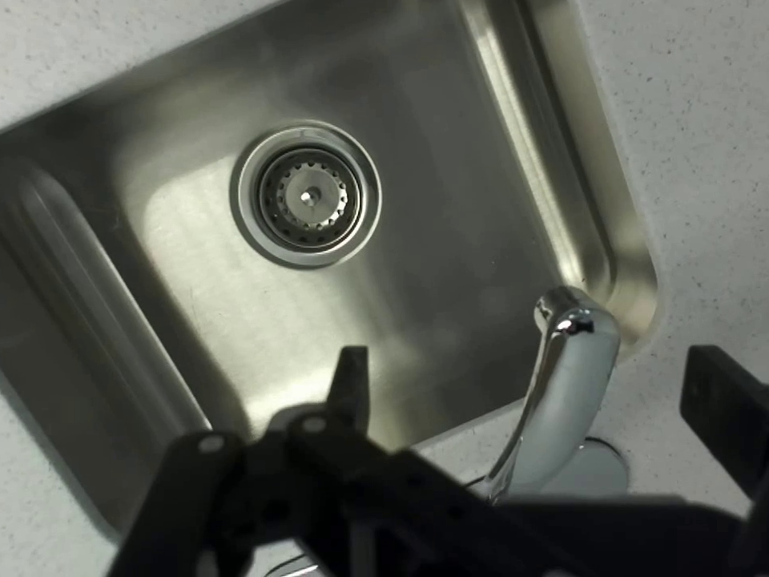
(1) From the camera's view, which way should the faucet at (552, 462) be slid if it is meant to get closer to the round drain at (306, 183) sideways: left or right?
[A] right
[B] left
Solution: [B]
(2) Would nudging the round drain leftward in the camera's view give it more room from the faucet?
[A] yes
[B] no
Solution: [A]
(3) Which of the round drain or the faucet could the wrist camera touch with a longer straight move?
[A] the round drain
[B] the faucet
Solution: [A]
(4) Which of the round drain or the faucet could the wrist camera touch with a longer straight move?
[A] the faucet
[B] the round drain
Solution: [B]
